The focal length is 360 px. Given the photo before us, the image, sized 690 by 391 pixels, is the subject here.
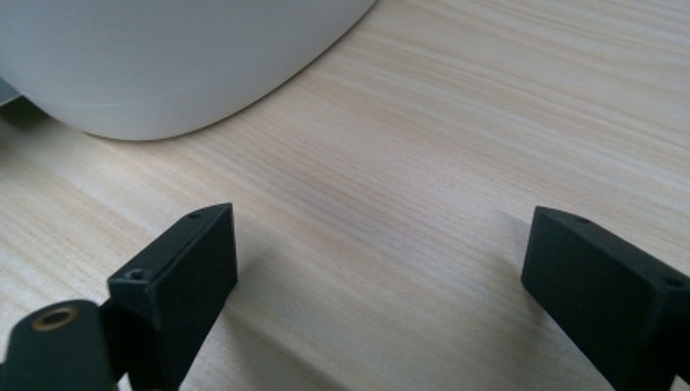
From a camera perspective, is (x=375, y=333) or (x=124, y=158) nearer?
(x=375, y=333)

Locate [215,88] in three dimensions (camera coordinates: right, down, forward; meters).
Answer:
(-0.041, -0.034, 0.111)

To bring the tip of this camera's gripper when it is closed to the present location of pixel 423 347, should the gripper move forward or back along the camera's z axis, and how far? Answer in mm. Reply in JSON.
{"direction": "back", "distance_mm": 22}

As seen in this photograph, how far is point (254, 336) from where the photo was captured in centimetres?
9.2

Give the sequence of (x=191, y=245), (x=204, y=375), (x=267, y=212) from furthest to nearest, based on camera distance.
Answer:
(x=267, y=212) > (x=204, y=375) > (x=191, y=245)

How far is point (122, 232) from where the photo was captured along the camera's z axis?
107 mm

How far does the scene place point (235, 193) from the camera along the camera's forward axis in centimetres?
11.3

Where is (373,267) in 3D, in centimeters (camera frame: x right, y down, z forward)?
(0.8, 2.1, 10.1)

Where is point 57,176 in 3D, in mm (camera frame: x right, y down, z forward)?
(-95, -6, 117)

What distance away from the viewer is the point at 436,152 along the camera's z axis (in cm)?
12.0

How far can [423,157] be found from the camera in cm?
11.9

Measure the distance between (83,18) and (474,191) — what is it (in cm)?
11.2

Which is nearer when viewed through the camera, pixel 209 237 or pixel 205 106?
pixel 209 237

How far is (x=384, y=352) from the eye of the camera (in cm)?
9.0

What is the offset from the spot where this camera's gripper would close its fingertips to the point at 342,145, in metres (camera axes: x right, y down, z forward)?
(-0.009, -0.023, 0.009)

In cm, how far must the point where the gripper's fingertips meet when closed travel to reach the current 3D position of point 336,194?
1.3

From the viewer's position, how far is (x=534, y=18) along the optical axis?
154mm

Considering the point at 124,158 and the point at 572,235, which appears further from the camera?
the point at 124,158

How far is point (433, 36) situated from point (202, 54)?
0.10 m

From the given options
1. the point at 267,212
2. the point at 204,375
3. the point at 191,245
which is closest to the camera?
the point at 191,245

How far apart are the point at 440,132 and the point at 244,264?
7.8cm

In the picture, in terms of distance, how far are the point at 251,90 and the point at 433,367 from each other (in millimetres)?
102

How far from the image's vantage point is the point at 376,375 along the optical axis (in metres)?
0.09

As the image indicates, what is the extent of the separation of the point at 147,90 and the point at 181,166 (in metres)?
0.03

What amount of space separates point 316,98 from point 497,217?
0.07 m

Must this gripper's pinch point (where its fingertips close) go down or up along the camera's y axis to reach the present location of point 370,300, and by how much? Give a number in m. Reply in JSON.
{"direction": "down", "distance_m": 0.022}

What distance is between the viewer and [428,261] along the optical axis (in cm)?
10.2
